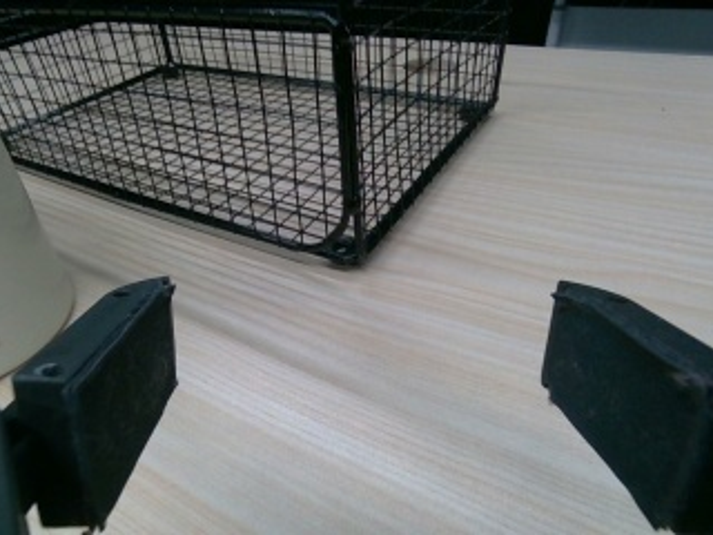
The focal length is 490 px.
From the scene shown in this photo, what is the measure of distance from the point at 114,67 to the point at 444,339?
49.9 centimetres

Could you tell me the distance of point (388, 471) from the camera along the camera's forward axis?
142 mm

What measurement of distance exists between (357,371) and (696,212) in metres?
0.185

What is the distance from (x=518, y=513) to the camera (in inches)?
5.22

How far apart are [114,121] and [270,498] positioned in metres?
0.348

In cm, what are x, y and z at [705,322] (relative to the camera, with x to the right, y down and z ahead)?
(12.6, 2.0, 18.7)

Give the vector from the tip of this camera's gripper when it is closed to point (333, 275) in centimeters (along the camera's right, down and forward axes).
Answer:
(-0.9, -0.3, 10.2)

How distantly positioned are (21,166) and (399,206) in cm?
27.0

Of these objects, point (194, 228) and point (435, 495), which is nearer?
point (435, 495)

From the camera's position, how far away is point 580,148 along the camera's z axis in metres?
0.299

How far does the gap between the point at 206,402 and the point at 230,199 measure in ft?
0.445

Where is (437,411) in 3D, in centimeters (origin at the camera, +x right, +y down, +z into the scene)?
(2.6, 4.6, 15.8)

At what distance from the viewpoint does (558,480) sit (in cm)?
14.0

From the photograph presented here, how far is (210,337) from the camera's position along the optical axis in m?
0.186

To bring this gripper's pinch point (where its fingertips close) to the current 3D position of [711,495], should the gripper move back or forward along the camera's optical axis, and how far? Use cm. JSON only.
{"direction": "back", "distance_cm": 4.6}

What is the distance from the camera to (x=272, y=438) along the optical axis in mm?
151

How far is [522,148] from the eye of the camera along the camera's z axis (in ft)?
0.994

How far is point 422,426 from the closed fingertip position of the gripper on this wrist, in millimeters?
64

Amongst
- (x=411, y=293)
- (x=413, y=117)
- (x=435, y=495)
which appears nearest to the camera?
(x=435, y=495)

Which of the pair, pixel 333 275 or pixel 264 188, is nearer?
pixel 333 275

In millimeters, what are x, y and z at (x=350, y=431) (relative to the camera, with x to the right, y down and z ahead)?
(-2, 51, 153)

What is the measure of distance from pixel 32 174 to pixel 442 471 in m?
0.320

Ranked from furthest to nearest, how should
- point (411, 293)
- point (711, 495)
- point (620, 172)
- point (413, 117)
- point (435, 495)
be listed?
point (413, 117), point (620, 172), point (411, 293), point (435, 495), point (711, 495)

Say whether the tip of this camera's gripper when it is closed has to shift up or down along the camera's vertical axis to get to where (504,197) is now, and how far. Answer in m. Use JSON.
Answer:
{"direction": "up", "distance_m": 0.043}

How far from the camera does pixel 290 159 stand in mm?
303

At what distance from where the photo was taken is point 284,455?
0.480ft

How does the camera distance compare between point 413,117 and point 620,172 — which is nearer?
point 620,172
